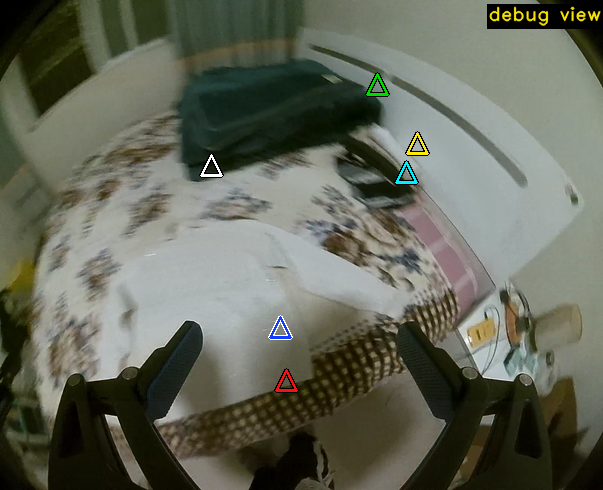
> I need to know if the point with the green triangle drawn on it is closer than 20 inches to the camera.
no
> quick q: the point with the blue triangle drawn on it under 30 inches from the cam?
yes
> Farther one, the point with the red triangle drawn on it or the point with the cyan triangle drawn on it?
the point with the cyan triangle drawn on it
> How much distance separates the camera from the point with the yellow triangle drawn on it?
31.2 inches
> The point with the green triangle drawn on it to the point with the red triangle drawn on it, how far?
47.3 inches
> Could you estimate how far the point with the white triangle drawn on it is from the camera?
30.3 inches
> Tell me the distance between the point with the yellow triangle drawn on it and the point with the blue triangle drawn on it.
34.1 inches
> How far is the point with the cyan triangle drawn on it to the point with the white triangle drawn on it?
28.4 inches
